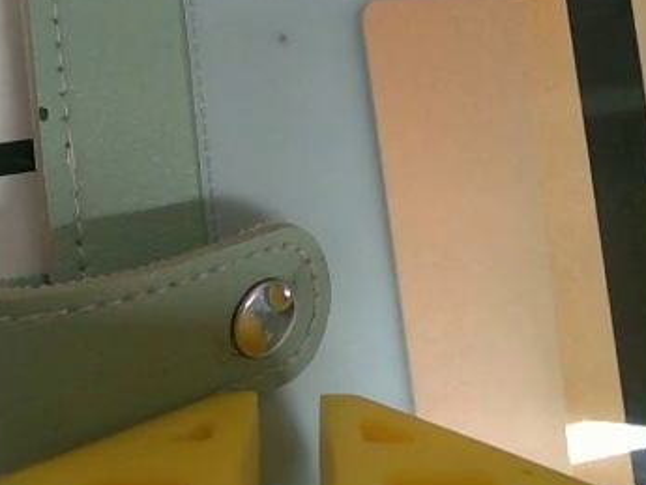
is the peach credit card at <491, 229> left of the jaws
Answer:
No
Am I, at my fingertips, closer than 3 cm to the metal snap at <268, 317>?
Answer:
Yes
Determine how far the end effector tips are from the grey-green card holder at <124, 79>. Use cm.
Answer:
4.8 cm
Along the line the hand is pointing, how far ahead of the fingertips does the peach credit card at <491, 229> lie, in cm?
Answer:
2.6 cm
